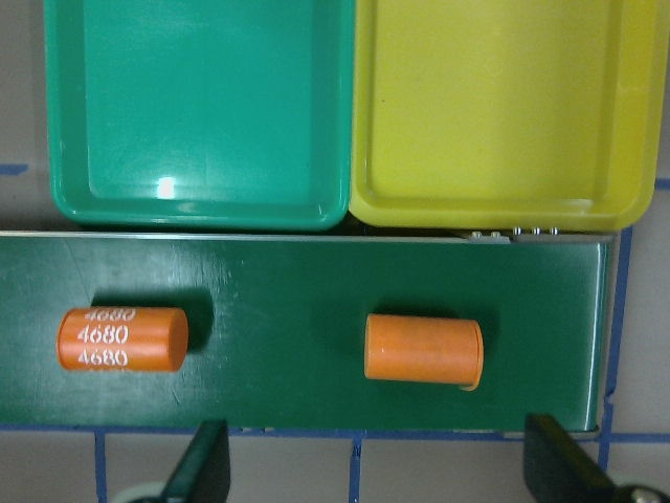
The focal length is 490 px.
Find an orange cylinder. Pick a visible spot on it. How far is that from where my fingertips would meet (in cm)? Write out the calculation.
Where the fingertips would meet: pixel (372, 427), depth ≈ 16.0 cm
Orange cylinder: pixel (98, 337), depth ≈ 35.7 cm
Ahead = object depth - fingertip depth = 35.7 - 16.0 = 19.7 cm
Right of the fingertips ≈ -18.6 cm
Down from the fingertips ≈ 0.6 cm
Straight-line distance = √(ahead² + right² + down²) = √(19.7² + (-18.6)² + 0.6²) = 27.1 cm
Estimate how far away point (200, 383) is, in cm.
39.0
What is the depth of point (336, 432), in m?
0.461
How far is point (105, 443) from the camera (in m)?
0.462
